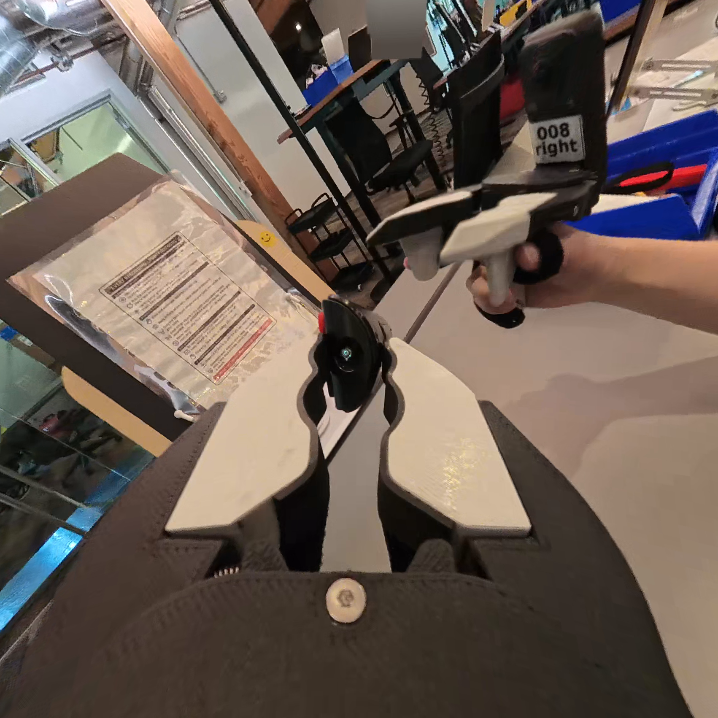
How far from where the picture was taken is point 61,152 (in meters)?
3.704

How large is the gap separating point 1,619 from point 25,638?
0.550 meters

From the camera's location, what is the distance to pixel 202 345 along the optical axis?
454 mm

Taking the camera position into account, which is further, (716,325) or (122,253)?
(122,253)

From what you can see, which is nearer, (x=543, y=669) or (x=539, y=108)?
(x=543, y=669)

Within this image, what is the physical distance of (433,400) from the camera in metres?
0.094

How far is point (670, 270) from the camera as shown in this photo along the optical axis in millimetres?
268

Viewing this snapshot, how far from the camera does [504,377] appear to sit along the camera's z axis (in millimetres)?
465

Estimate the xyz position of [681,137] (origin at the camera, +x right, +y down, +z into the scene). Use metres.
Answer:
(0.461, -0.315, 0.495)

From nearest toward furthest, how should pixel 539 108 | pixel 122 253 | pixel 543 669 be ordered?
pixel 543 669 < pixel 539 108 < pixel 122 253

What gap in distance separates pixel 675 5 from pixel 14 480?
5.768 m

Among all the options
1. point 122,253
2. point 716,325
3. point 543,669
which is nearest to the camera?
point 543,669

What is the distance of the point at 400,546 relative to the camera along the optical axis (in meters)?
0.370

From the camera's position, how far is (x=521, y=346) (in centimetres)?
49.0

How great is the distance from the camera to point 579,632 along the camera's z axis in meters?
0.049

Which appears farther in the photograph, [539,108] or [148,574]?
[539,108]

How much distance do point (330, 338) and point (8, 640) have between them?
3.417m

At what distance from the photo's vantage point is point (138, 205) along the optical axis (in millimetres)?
441

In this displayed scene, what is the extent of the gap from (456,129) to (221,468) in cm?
126.1

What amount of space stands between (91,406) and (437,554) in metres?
0.464

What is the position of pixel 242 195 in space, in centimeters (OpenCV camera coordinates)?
(-155.0, -215.7, 455.9)

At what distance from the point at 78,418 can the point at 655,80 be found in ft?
17.329

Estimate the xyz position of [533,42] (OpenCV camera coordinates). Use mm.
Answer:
(109, -199, 218)
